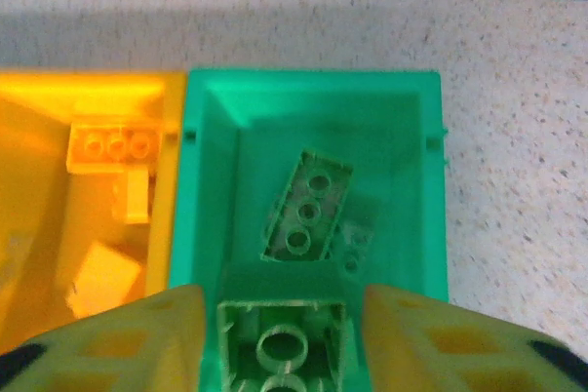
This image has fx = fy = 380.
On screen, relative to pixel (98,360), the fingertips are higher.
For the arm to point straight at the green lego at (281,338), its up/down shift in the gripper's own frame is 0.8 centimeters down.
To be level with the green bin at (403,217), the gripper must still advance 9.6 centimeters.
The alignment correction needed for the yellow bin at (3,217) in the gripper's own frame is 15.7 centimeters to the left and 5.1 centimeters down.
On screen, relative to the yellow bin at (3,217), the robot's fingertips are lower.
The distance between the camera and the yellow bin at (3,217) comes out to 21.4 centimeters.
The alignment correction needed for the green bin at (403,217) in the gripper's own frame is 6.3 centimeters to the right and 4.1 centimeters down.
